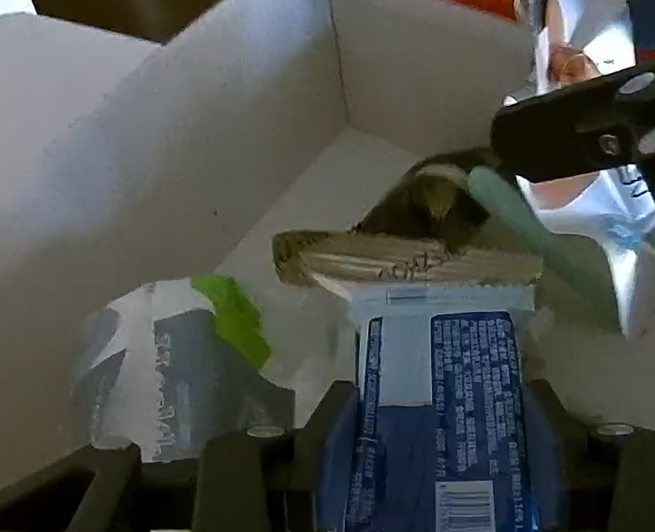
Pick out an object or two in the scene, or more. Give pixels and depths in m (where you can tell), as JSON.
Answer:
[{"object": "pale green stick", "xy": [531, 226]}, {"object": "blue-and-white tube", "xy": [438, 432], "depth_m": 0.148}, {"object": "open cardboard box", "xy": [222, 132], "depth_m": 0.279}, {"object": "grey-and-green plastic bag", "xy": [185, 366], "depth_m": 0.175}]

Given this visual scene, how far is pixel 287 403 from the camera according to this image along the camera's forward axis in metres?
0.190

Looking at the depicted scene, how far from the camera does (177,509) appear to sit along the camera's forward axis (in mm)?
98

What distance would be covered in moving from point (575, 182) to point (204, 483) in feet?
0.374

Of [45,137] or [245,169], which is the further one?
[45,137]

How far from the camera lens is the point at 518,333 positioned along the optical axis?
17.2 centimetres

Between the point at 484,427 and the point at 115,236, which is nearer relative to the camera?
the point at 484,427

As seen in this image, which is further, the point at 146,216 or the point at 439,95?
the point at 439,95

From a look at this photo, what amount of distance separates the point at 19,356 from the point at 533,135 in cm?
19.1

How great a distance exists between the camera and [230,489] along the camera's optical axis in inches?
3.45

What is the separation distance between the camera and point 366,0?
276 mm

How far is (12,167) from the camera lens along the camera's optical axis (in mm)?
388

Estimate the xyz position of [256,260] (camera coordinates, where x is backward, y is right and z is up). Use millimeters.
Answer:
(-314, -32, 2)

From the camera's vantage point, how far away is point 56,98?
419mm

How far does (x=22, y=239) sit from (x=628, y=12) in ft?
0.658

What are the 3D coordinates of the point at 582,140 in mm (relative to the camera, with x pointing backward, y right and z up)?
(-122, 47, 23)

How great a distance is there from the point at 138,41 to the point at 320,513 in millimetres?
407

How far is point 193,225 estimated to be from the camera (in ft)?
0.948
